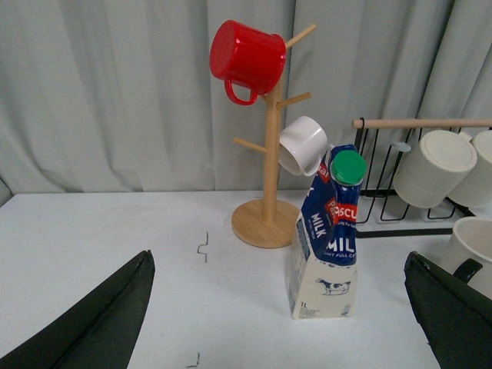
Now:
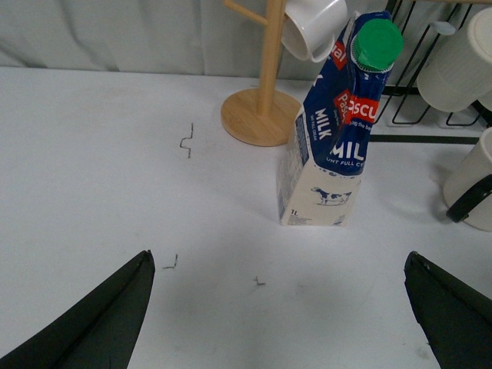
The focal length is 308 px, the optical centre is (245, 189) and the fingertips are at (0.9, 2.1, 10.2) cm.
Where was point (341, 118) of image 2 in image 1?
[332, 219]
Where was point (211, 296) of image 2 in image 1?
out of view
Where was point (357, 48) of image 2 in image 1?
[334, 170]
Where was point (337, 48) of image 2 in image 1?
[322, 167]
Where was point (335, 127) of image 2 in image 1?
[328, 227]
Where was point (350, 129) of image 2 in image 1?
[339, 228]
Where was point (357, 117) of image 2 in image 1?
[343, 218]
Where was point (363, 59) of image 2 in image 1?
[339, 177]
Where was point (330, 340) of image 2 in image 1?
out of view
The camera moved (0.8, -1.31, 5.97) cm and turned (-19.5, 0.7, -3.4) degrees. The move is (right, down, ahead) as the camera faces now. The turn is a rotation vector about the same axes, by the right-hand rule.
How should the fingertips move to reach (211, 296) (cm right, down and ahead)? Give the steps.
Match in image 1: out of view, so can't triangulate
Depth by eye ≈ 28.7 cm
Right of the camera = (x - centre x) × depth / focal length = (211 - 245) × 28.7 / 308 = -3.2 cm
Down from the camera = (y - centre y) × depth / focal length = (296 - 189) × 28.7 / 308 = 10.0 cm
From the fingertips = (right, down, depth) - fingertips = (-3.2, 10.0, 28.7) - (0.9, 2.1, 10.2) = (-4.1, 7.9, 18.5) cm
Between the fingers? no
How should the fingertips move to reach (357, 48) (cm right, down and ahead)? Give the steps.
Match in image 1: (334, 170)
Lens distortion: small
Corrected for the turn = (334, 170) rotated by (19.5, -0.7, 3.4) degrees = (341, 64)
Disparity in x = 341 - 357 = -16 px
Pixels from centre = 341 - 245 = 96 px
Depth = (focal length × move right - pixels from centre × move ahead) / disparity = (308 × 0.8 - 96 × 5.97) / (-16) = (246.4 - 573.12) / (-16) = -326.72 / (-16) = 20.4 cm
Right of the camera = (x - centre x) × depth / focal length = (357 - 245) × 20.4 / 308 = 7.4 cm
Down from the camera = (y - centre y) × depth / focal length = (48 - 189) × 20.4 / 308 = -9.3 cm
From the fingertips = (right, down, depth) - fingertips = (7.4, -9.3, 20.4) - (0.9, 2.1, 10.2) = (6.5, -11.4, 10.2) cm
Between the fingers? no
